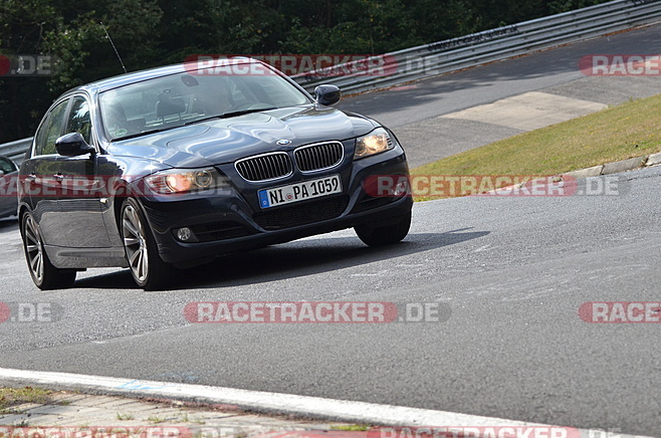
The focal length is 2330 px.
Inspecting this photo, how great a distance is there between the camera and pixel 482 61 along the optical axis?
69959 millimetres

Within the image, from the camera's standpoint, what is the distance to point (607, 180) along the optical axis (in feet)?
83.6

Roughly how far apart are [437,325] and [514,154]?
2394cm

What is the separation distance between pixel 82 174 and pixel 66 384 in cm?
755

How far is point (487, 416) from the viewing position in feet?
28.8

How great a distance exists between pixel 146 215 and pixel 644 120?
19581 millimetres

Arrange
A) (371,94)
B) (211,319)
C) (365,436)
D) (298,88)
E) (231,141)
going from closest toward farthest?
(365,436)
(211,319)
(231,141)
(298,88)
(371,94)

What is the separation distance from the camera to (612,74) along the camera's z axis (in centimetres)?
5695

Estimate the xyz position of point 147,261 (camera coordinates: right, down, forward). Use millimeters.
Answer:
(-1405, 327, 17819)

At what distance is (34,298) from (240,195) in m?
4.17

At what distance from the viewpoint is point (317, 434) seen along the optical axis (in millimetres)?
8409

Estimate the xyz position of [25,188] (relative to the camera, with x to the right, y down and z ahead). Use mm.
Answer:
(-2898, -291, 22088)

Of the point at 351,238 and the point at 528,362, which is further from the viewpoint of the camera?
the point at 351,238

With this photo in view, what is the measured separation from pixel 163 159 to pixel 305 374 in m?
6.51

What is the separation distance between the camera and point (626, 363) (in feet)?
32.6

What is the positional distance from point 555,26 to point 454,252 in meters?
54.9

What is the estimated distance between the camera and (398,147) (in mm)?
18690

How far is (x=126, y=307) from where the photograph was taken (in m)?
17.1

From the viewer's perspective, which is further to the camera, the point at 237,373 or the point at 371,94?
the point at 371,94

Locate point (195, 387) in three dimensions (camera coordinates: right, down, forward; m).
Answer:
(-0.64, 0.79, 10.98)

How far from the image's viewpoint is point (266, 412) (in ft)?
31.8

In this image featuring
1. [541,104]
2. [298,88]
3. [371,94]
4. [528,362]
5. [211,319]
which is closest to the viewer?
[528,362]

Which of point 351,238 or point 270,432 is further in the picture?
point 351,238
